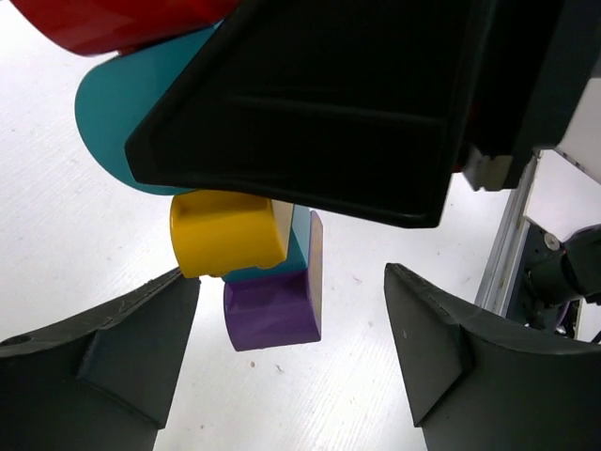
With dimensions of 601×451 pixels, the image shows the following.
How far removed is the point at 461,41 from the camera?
0.209ft

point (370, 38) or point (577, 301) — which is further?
point (577, 301)

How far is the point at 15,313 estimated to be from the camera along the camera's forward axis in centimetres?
31.9

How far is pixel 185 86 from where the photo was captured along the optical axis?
0.255 feet

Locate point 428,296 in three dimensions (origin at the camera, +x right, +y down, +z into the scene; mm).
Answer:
(35, 18, 103)

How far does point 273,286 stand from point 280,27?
0.251 feet

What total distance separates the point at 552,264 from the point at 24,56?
2.280 feet

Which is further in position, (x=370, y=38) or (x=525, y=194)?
(x=525, y=194)

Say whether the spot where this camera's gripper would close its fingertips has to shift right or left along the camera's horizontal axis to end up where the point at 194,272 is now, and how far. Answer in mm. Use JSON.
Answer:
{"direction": "left", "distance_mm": 25}

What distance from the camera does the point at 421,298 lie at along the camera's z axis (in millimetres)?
103

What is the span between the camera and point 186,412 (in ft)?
1.09

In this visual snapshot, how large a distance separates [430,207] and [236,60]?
52 millimetres

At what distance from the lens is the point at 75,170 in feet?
1.26

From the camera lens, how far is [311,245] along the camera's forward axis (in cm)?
13.2

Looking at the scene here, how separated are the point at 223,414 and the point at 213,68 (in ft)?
1.12

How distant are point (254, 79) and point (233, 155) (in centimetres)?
1.8

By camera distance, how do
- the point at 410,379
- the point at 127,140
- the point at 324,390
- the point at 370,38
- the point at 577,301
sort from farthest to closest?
the point at 577,301, the point at 324,390, the point at 410,379, the point at 127,140, the point at 370,38

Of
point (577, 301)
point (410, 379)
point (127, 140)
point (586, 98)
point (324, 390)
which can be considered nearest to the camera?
point (127, 140)

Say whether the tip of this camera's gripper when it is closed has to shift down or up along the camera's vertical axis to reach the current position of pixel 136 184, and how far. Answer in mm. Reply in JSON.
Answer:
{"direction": "up", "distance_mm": 29}

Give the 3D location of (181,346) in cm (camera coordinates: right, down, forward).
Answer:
(-4.3, 4.1, 13.1)

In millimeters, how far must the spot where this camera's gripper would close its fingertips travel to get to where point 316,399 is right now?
275

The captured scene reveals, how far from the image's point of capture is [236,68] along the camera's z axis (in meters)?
0.08

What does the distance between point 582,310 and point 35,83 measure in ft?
2.57

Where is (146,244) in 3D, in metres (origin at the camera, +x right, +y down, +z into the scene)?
(-0.162, 0.014, 0.379)

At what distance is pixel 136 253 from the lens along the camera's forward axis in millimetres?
372

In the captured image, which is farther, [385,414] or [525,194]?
[525,194]

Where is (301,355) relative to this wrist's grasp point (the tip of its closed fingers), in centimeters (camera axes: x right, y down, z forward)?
(0.4, 11.5, 23.7)
